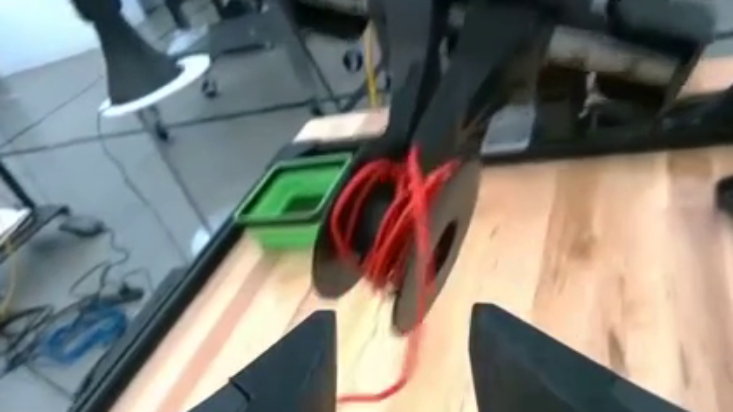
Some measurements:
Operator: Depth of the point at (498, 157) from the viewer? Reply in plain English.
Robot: 0.630 m.
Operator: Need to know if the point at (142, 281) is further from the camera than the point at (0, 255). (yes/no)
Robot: no
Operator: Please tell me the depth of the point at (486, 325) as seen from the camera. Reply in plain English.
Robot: Looks like 0.097 m.
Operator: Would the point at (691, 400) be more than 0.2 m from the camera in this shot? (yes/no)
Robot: yes
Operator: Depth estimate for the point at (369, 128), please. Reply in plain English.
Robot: About 0.799 m from the camera.
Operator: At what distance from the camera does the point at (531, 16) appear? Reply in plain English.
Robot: That's 0.218 m.
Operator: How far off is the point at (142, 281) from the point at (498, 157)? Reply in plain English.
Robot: roughly 1.845 m
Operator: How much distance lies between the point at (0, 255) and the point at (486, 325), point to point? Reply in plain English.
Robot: approx 2.897 m
